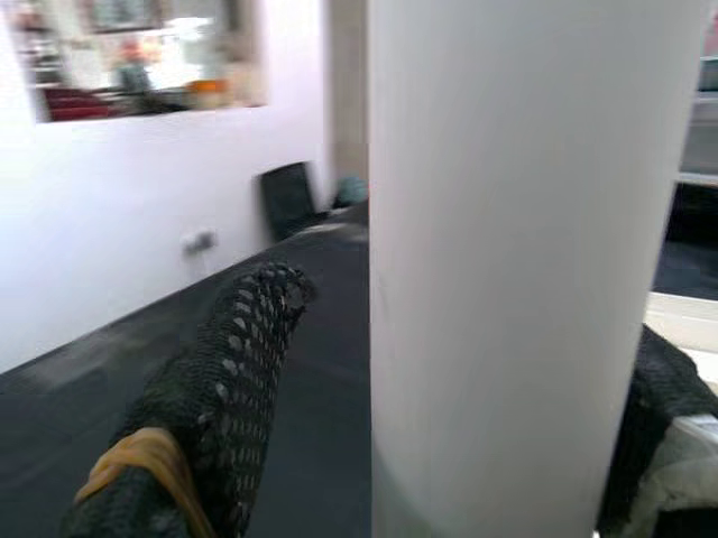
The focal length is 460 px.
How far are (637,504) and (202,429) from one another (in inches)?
2.31

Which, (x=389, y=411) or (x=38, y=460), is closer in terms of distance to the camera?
(x=389, y=411)

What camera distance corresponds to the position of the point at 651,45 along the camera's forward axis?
0.04 metres

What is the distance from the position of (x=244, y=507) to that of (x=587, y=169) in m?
0.06

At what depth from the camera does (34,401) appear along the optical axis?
0.42 metres

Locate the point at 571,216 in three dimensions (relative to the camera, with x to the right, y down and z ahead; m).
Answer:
(0.020, -0.004, 0.045)

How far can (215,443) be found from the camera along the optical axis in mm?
61

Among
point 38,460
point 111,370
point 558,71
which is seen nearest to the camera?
point 558,71

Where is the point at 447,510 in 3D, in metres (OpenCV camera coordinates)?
(0.011, 0.033, 0.060)

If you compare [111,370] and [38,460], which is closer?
[38,460]

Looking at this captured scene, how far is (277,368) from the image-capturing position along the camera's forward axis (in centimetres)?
8.4

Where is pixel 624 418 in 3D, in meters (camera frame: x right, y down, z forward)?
(0.035, 0.021, 0.062)

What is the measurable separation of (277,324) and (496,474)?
0.05 metres

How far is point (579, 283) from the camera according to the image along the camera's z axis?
0.157ft

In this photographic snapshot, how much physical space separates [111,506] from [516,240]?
0.202ft

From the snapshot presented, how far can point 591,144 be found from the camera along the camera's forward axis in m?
0.04

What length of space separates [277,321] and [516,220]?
0.05m

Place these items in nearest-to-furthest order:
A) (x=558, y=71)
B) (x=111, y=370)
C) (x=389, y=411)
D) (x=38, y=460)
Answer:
(x=558, y=71), (x=389, y=411), (x=38, y=460), (x=111, y=370)

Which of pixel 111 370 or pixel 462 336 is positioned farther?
pixel 111 370

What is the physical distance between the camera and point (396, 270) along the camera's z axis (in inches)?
2.19

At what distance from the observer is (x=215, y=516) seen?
0.203 ft

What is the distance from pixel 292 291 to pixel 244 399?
0.03 meters

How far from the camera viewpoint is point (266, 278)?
0.283 ft
